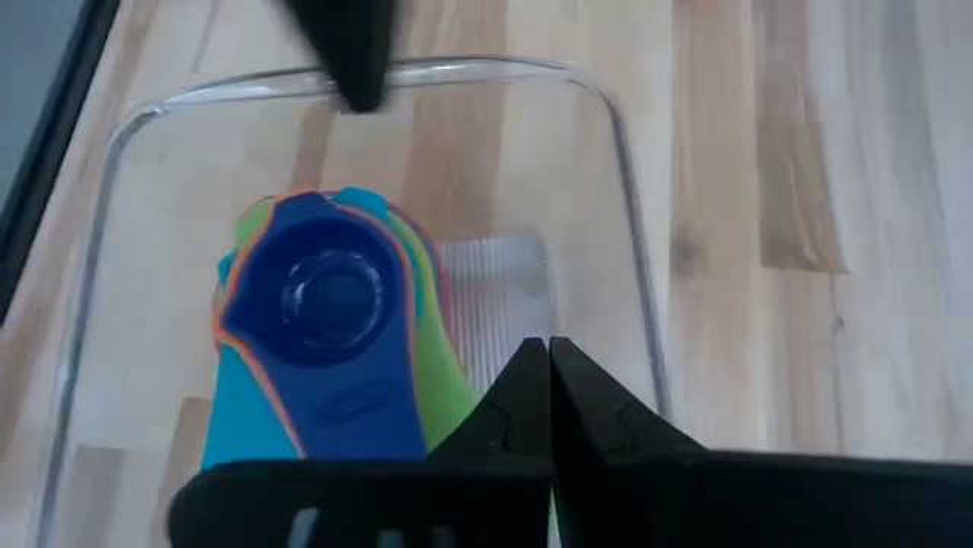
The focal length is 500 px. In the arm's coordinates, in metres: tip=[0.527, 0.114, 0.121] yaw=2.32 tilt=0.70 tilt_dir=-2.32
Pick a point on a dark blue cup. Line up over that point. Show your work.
Dark blue cup: at (324, 297)
Going straight down, the gripper lands at: (535, 409)
Gap right in the picture ≈ -0.071 m
Gap up in the picture ≈ 0.031 m
Picture right, in the arm's axes = (cos(yaw), sin(yaw)) = (cos(2.32), sin(2.32)) = (-0.681, 0.732)
Picture up, in the arm's axes = (-sin(yaw), cos(yaw)) = (-0.732, -0.681)
Move = gap right × picture right + gap up × picture up = -0.071 × (-0.681, 0.732) + 0.031 × (-0.732, -0.681) = (0.026, -0.073) m
Goal = tip + move = (0.527, 0.114) + (0.026, -0.073) = (0.553, 0.041) m
Distance to move = √(0.026² + (-0.073)²) = 0.077 m
Lined up to begin with (within 0.02 m)? 0.077 ≥ 0.02, so no
